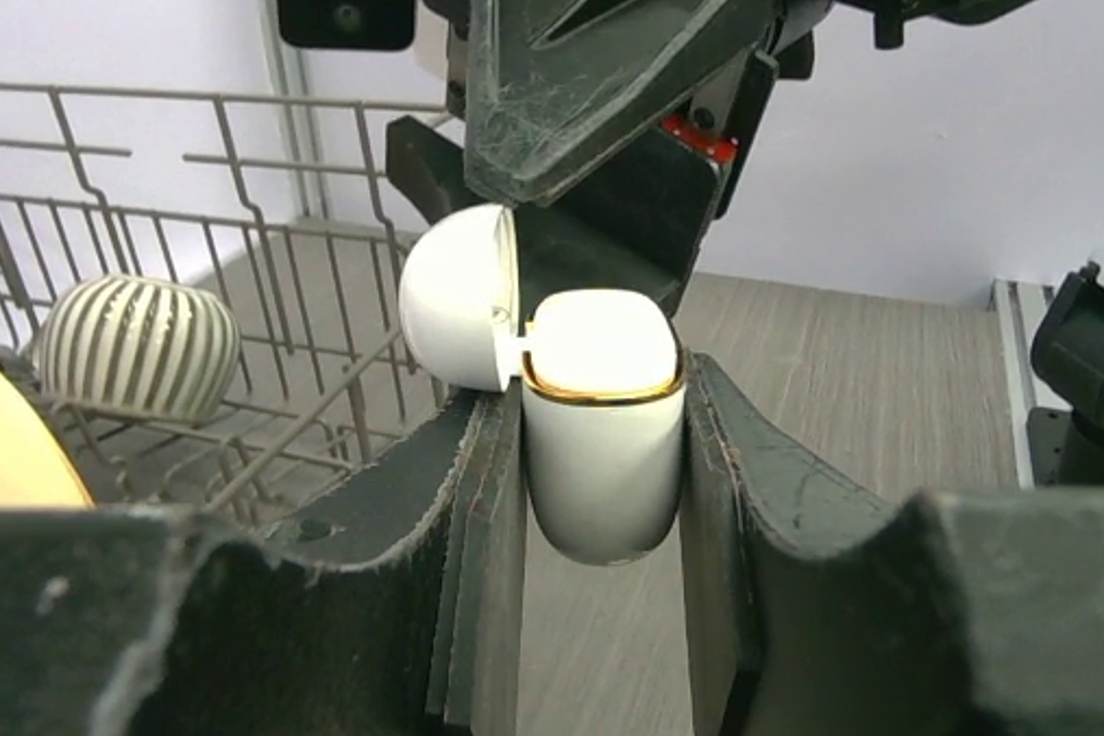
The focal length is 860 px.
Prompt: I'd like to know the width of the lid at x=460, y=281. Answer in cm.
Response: 1.6

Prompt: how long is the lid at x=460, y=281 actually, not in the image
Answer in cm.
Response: 2.4

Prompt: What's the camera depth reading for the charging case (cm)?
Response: 10.9

